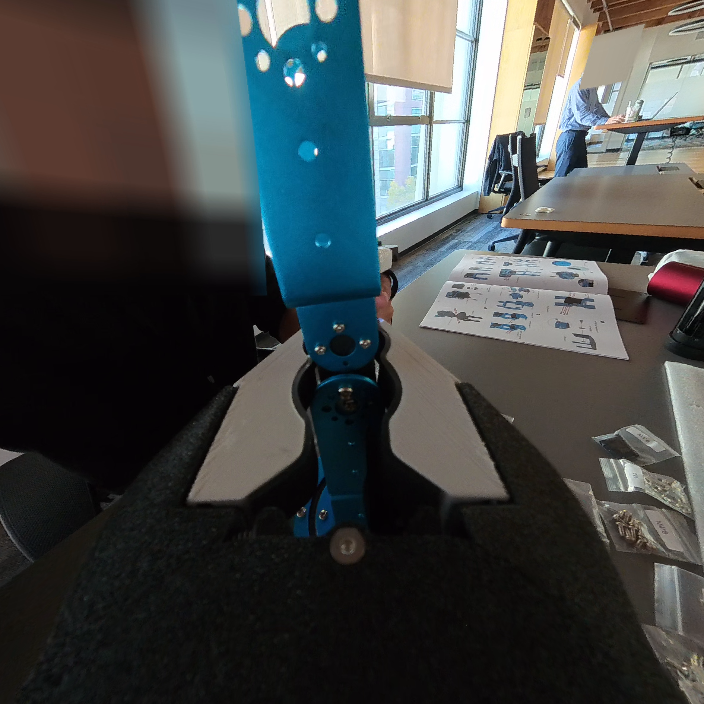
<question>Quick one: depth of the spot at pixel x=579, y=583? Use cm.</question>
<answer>5.0</answer>
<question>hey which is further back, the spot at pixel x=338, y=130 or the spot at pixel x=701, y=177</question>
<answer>spot at pixel x=701, y=177</answer>
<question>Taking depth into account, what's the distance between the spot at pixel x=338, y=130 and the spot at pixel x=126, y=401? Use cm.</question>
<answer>40.5</answer>
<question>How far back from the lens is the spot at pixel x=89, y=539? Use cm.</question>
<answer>26.5</answer>
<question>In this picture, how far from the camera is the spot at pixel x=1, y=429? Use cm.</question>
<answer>28.2</answer>
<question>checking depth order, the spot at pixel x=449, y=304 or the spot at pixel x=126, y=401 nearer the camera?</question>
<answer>spot at pixel x=126, y=401</answer>
